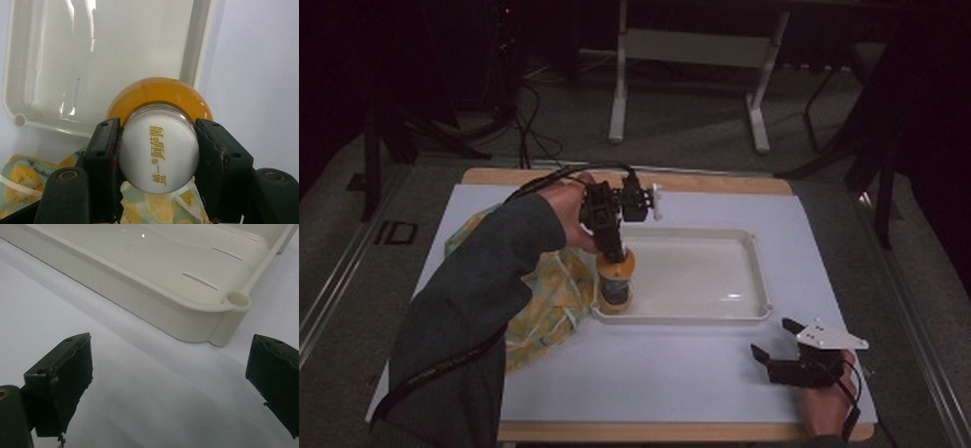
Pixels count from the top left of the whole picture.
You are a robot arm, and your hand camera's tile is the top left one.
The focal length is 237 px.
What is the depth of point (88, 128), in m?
0.28
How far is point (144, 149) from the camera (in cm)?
9.1
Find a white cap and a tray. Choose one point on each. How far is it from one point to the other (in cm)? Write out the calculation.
White cap: pixel (158, 156), depth ≈ 9.1 cm
Tray: pixel (38, 116), depth ≈ 28.2 cm
Difference across the image ≈ 12.8 cm
Depth difference = 28.2 − 9.1 = 19.1 cm
Distance = √(difference across the image² + depth difference²) = √(12.8² + 19.1²) = 23.0 cm
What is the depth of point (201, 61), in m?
0.24
